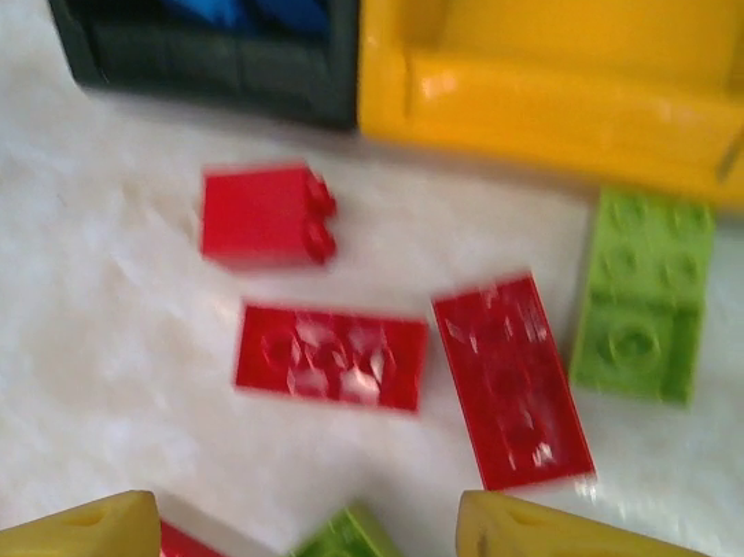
Question: Would packing the lime green brick at <641, 318> away shrink the tally of items right of the gripper in the camera's view?
[a] no
[b] yes
Answer: b

Question: If this image were split down the middle into two tiles, which tile would hold the part of the orange-yellow bin at <601, 78>, right or left?
[a] right
[b] left
Answer: a

Question: If the gripper shifted slightly right, as seen from its camera, would its distance to the lime green brick at <641, 318> become smaller or larger?
[a] larger
[b] smaller
Answer: b

Question: Suppose the robot wants the orange-yellow bin at <601, 78> to leave its view as fast as possible. Should it rotate the camera right or left?
[a] left
[b] right
Answer: a

